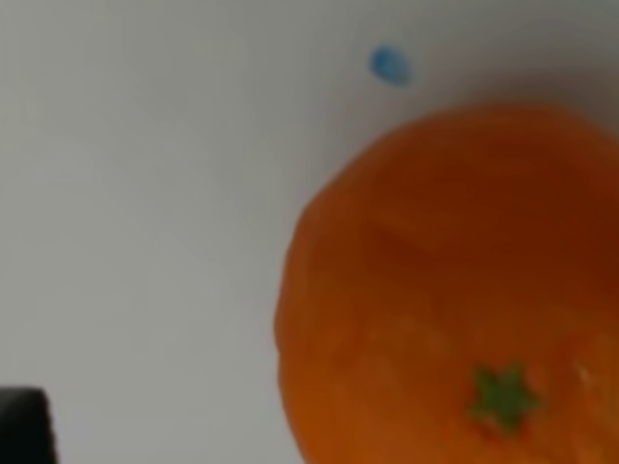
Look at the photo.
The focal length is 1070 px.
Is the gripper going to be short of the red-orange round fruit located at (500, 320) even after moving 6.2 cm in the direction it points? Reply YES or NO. NO
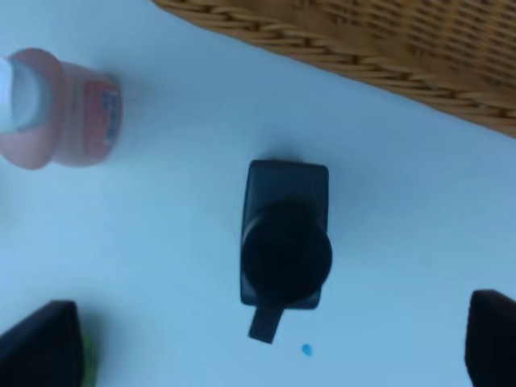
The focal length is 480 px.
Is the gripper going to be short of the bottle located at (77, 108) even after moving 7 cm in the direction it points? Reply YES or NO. YES
